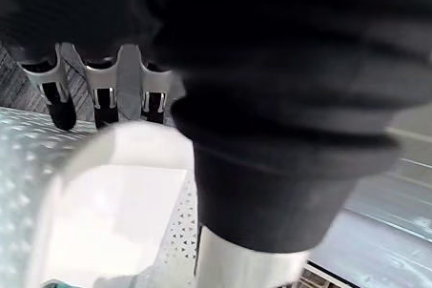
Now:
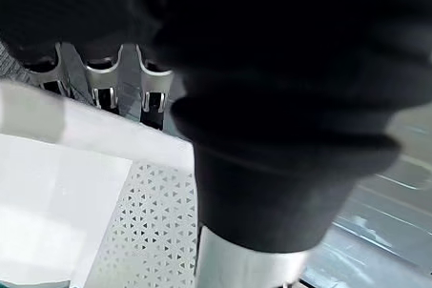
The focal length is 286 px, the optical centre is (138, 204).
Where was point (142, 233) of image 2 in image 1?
[192, 243]
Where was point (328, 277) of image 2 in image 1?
[392, 287]
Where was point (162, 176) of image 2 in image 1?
hidden
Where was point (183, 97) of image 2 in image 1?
on the gripper
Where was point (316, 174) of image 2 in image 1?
on the gripper
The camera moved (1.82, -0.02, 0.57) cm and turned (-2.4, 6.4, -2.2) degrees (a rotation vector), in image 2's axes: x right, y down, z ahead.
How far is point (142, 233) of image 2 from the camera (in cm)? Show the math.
Match in image 1: (192, 243)
Lens distortion: small
Without the rotation = (192, 243) rotated by (2.4, -6.4, 2.2) degrees = (158, 232)
Shift in x = 158 - 142 = 16 px
Pixels from centre = 158 - 138 = 20 px
Depth = (focal length * move right - pixels from centre * move ahead) / shift = (286 * 1.82 - 20 * 0.57) / 16 = (520.52 - 11.4) / 16 = 509.12 / 16 = 31.8 cm
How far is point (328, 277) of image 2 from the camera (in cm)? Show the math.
Match in image 1: (392, 287)
Lens distortion: small
Without the rotation = (392, 287) rotated by (2.4, -6.4, 2.2) degrees = (335, 276)
Shift in x = 335 - 328 = 7 px, too small to triangulate
Depth ~ 47.4 cm
